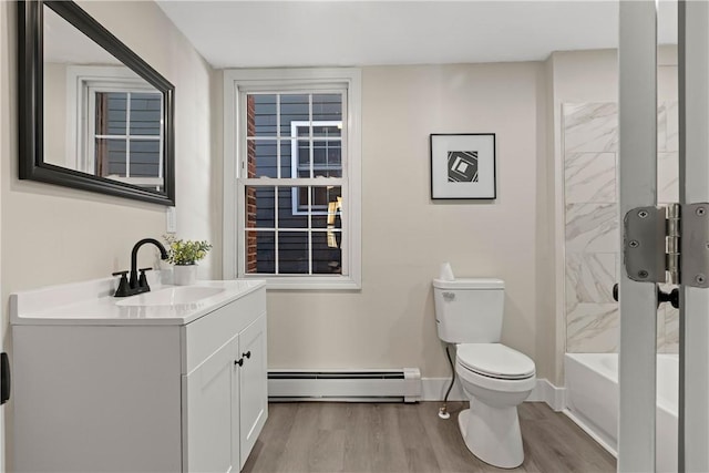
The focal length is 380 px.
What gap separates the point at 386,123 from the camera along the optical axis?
264 cm

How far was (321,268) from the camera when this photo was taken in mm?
2775

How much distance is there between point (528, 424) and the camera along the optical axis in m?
2.24

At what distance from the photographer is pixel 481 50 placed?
95.5 inches

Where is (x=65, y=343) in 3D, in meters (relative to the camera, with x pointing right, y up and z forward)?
(-0.85, -0.32, 1.12)

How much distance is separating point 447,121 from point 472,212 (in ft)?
2.14

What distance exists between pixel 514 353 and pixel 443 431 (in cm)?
60

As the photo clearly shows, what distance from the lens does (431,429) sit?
2.19m

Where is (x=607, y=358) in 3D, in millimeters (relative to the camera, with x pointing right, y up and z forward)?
(1547, -745, 2312)

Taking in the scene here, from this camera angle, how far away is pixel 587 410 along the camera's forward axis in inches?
86.4

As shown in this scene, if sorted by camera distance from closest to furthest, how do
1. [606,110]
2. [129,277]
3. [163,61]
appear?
[129,277] < [163,61] < [606,110]

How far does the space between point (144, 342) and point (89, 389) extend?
0.69 ft

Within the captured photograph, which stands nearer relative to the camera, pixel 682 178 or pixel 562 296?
pixel 682 178

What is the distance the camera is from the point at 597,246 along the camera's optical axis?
94.5 inches

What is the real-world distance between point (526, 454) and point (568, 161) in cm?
175

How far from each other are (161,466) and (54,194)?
950mm

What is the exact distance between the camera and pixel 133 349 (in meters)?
1.12

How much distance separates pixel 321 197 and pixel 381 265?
2.15 feet

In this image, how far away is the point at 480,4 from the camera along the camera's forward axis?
1.96 metres

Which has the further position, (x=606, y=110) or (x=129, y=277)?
(x=606, y=110)

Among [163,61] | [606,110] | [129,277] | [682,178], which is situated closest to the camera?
[682,178]

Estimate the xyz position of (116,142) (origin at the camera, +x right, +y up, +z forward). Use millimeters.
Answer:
(-1013, 401, 1612)

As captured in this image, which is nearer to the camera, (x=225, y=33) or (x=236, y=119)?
(x=225, y=33)
